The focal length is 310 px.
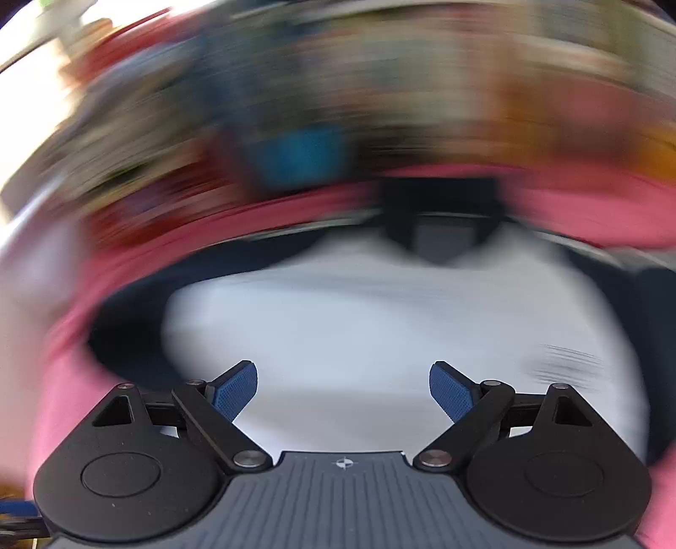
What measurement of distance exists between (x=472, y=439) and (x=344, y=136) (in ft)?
1.302

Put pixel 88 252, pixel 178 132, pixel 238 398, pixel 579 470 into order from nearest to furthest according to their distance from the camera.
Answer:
pixel 579 470 → pixel 238 398 → pixel 178 132 → pixel 88 252

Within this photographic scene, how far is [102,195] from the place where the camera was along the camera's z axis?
1.321ft

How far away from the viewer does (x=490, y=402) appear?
0.254 ft

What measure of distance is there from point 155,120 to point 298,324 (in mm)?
339

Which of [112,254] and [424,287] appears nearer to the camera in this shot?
[424,287]

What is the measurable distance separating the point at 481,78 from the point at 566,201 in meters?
0.182

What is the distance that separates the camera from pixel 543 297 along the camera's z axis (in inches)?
8.89

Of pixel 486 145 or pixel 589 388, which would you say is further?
pixel 486 145

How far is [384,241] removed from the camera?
0.303m

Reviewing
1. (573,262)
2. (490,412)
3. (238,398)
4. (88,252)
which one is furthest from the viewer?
(88,252)

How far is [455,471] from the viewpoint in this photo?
0.052 meters

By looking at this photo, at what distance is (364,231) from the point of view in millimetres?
320

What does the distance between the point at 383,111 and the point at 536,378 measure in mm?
352

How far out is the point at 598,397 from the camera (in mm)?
164

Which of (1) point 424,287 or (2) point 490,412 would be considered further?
(1) point 424,287

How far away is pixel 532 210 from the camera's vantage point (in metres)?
0.288

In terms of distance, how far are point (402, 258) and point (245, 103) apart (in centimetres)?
27.9

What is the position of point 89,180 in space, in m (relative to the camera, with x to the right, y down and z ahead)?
(-0.426, -0.182, 0.361)

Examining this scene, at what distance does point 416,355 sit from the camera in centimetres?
23.0

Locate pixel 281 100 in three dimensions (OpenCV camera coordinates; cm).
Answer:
(-8.3, -24.1, 33.6)

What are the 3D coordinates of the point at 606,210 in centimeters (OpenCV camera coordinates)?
(31.0, -9.7, 26.9)

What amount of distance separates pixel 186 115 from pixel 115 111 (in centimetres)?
11.2
